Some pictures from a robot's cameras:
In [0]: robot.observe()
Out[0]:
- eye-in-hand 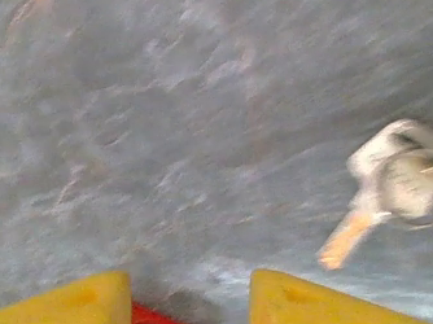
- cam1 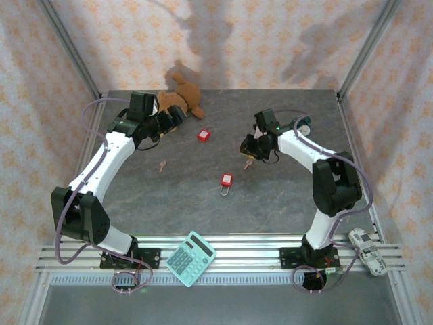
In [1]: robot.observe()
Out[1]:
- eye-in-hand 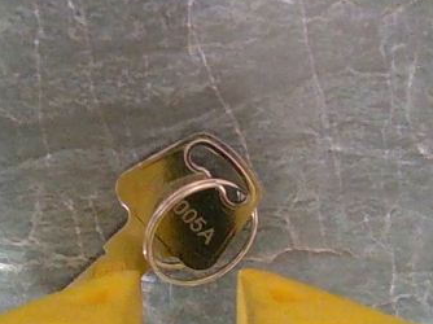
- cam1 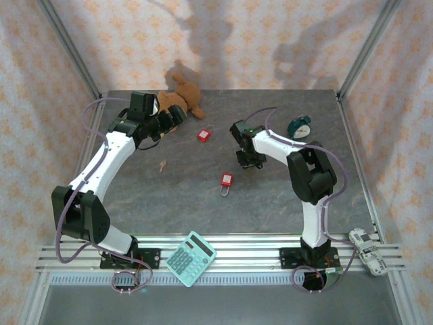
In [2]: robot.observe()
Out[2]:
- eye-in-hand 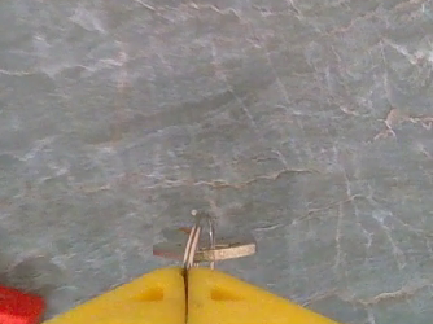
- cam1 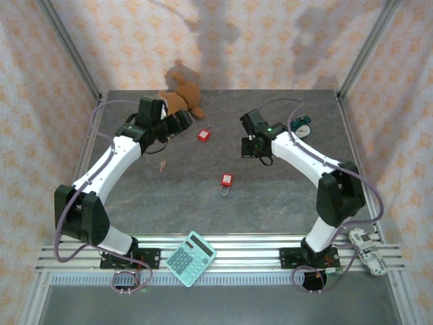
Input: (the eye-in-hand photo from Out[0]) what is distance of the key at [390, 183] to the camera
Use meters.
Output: 0.147 metres
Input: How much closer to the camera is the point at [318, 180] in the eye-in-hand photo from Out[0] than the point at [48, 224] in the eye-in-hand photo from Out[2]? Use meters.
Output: 0.053 metres
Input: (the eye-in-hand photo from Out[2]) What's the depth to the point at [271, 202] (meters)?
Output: 0.206 metres
